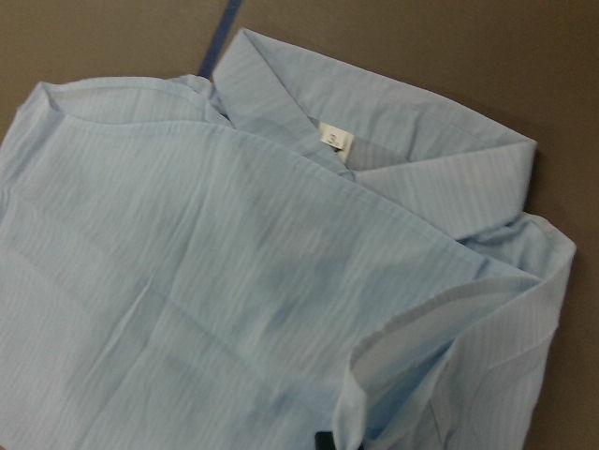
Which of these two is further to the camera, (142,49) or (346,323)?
(142,49)

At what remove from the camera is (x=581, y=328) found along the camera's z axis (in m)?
0.246

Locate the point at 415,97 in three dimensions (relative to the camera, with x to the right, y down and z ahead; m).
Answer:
(0.071, -0.078, 0.269)

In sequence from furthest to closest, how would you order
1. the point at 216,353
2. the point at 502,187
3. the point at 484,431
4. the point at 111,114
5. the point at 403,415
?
the point at 111,114
the point at 216,353
the point at 502,187
the point at 484,431
the point at 403,415

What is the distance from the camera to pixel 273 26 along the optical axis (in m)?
0.294

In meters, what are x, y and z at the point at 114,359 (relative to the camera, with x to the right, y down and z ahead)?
(-0.145, 0.106, 0.336)

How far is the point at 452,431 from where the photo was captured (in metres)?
0.215

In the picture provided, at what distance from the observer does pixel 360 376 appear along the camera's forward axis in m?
0.178

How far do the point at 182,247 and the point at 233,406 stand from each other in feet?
0.393

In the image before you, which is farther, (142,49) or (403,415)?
(142,49)

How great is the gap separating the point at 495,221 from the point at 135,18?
295 millimetres

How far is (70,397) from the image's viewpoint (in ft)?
1.141

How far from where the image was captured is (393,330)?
0.195 meters

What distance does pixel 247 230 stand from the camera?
301mm

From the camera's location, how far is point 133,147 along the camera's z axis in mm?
329

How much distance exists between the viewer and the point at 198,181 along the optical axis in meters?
0.311

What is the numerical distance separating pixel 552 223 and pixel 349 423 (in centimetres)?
17.3

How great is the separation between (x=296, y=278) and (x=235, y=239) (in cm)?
5.2

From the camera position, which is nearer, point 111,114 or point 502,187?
point 502,187

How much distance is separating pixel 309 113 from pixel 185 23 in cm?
11.7

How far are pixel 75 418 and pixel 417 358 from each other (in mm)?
293

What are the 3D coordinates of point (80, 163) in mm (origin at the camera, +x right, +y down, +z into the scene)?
(-176, -48, 345)

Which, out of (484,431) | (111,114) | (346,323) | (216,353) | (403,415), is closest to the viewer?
(403,415)
